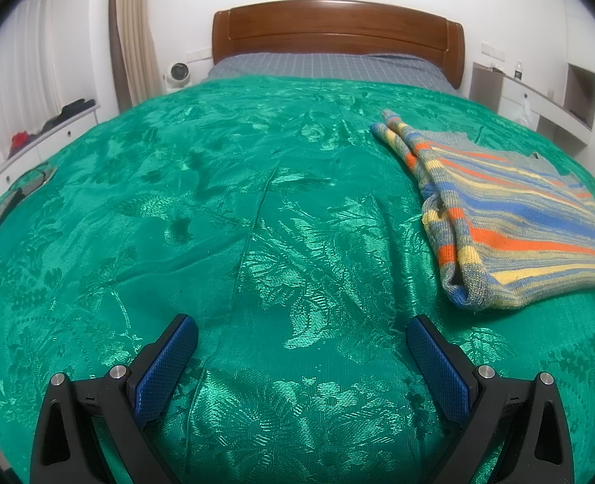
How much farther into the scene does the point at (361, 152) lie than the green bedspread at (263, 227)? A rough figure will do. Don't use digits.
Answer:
three inches
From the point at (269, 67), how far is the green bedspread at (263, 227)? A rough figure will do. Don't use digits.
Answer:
fifty-six inches
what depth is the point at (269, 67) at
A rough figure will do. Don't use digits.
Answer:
forty-six inches
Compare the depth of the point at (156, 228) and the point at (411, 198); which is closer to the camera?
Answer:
the point at (156, 228)
